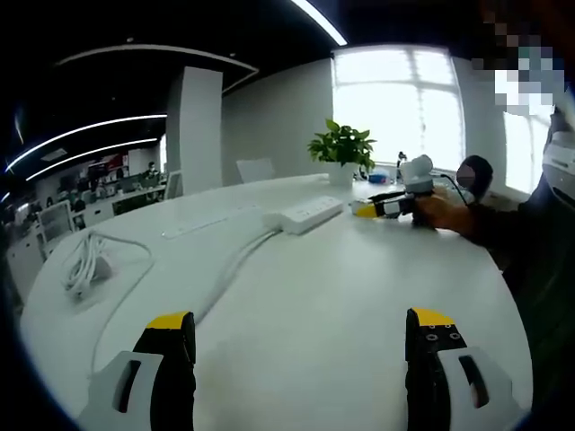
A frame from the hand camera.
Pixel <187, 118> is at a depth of 225.7 centimeters.
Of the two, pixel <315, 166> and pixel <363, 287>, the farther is pixel <315, 166>.
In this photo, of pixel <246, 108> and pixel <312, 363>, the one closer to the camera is pixel <312, 363>.
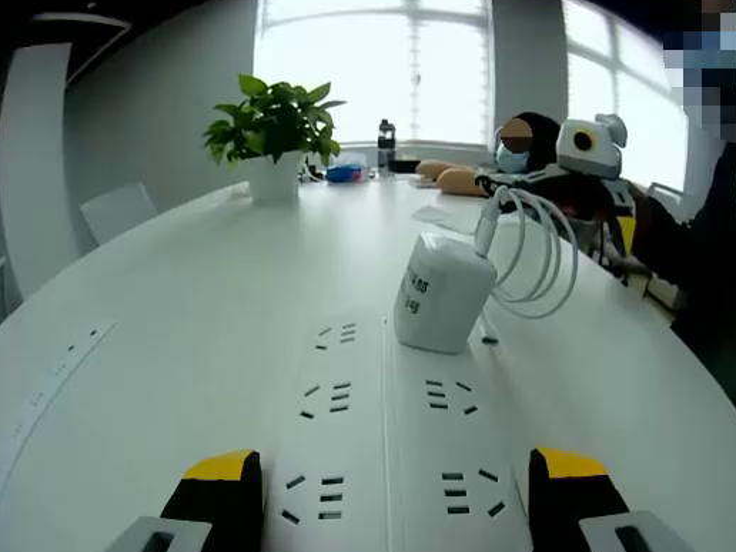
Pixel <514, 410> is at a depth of 13.6 centimeters.
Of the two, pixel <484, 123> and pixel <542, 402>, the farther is pixel <484, 123>.
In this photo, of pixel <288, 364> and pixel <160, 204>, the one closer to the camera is pixel <288, 364>.
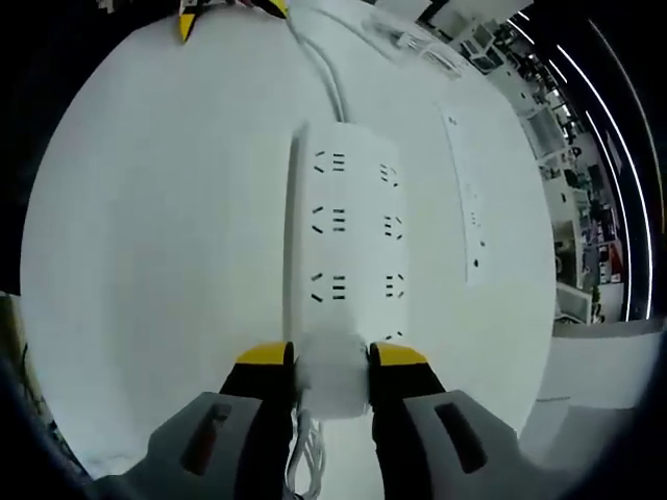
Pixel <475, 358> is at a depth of 22.5 centimeters.
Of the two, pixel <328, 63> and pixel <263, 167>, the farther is pixel <328, 63>.
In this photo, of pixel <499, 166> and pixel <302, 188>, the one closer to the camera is pixel <302, 188>.
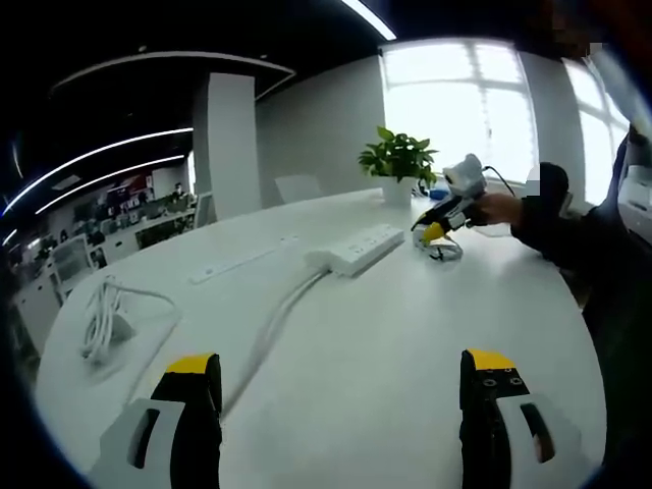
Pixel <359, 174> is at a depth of 240.1 centimeters.
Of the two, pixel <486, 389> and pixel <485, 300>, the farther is pixel <485, 300>.
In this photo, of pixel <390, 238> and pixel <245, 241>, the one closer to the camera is pixel <390, 238>.
